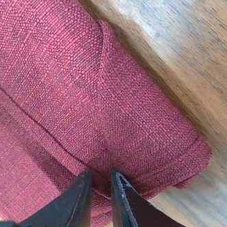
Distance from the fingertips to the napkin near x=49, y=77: 6 cm.
